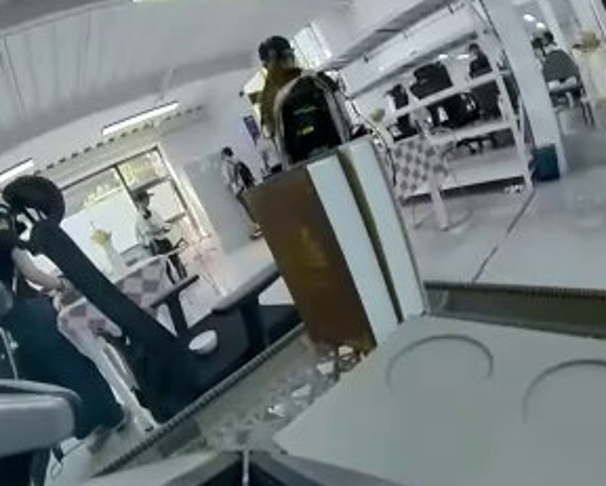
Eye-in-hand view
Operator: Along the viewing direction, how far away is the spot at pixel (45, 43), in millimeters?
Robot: Somewhere near 2005 millimeters.
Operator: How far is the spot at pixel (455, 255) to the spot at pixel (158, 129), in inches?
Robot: That's roughly 174.8 inches.
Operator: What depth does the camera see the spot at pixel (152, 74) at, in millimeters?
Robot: Estimated at 3665 millimeters.
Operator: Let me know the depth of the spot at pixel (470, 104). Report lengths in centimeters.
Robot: 339.8 centimeters.
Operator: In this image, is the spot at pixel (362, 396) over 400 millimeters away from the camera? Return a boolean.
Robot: false
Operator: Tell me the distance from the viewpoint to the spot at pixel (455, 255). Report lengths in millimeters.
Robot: Somewhere near 2050 millimeters.
